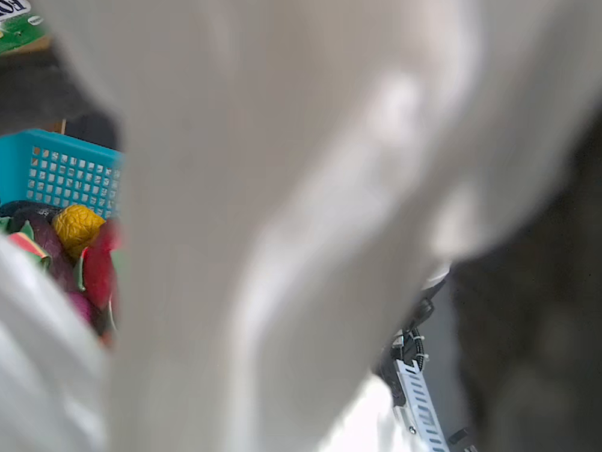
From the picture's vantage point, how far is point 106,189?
491 mm

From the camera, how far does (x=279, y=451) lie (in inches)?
2.62

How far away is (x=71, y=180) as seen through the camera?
18.63 inches

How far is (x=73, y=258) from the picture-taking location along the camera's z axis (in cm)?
41.8

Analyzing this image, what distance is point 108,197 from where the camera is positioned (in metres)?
0.496

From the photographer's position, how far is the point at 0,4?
417mm

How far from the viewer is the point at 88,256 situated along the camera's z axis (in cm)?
37.5

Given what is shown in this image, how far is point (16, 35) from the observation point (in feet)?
1.367

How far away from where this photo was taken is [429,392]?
0.605 metres
